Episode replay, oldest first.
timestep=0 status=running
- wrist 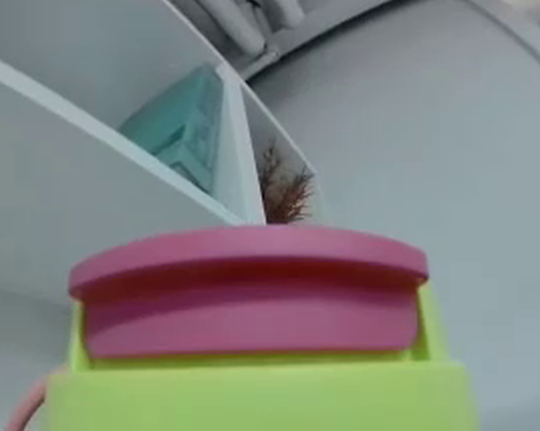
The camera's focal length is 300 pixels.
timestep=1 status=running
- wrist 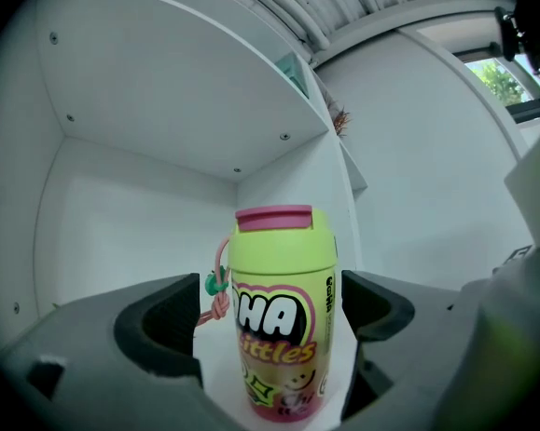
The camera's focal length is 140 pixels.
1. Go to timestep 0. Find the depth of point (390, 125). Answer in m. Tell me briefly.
Around 0.909 m.
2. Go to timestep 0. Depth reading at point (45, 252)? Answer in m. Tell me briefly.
0.222 m from the camera.
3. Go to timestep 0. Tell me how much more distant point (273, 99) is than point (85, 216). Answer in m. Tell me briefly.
1.057 m, approximately.
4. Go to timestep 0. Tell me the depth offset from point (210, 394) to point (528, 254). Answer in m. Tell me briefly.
Looks like 0.517 m.
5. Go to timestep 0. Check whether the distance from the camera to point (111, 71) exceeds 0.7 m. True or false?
False
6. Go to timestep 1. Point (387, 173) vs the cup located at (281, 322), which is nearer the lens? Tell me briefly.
The cup located at (281, 322) is nearer the lens.
